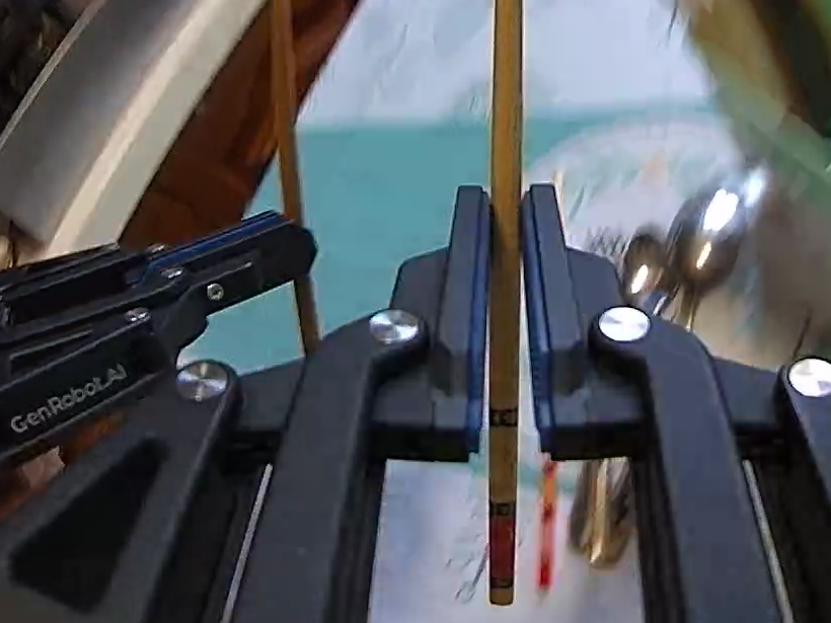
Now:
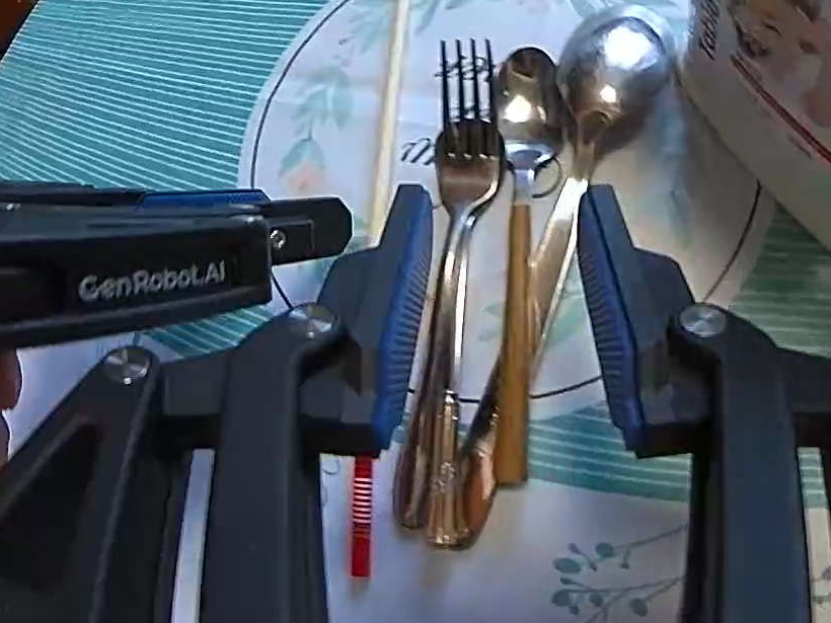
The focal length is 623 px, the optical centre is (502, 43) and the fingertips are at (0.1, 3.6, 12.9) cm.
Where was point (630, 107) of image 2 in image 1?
[720, 261]
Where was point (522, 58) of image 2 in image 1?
[644, 233]
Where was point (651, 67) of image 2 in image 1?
[734, 230]
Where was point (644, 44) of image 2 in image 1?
[729, 212]
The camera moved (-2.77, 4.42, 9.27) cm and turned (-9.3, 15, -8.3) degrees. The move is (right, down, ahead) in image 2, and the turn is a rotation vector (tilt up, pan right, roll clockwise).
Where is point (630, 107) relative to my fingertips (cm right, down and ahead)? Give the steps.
Match in image 1: (720, 261)
Lens distortion: too large to triangulate
Estimated depth ≈ 20.2 cm
Right of the camera ≈ 4.3 cm
Down from the camera ≈ 2.1 cm
From the fingertips = (right, down, depth) - fingertips = (4.3, 2.1, 20.2) - (0.1, 3.6, 12.9) = (4.2, -1.5, 7.3) cm
Between the fingers? no
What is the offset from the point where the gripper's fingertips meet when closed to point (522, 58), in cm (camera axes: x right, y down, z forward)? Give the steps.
Match in image 1: (644, 233)
Lens distortion: too large to triangulate
Estimated depth ≈ 22.2 cm
Right of the camera = (x - centre x) * depth / focal length = (522 - 502) * 22.2 / 623 = 0.7 cm
Down from the camera = (y - centre y) * depth / focal length = (58 - 43) * 22.2 / 623 = 0.5 cm
From the fingertips = (right, down, depth) - fingertips = (0.7, 0.5, 22.2) - (0.1, 3.6, 12.9) = (0.6, -3.1, 9.3) cm
Between the fingers? no
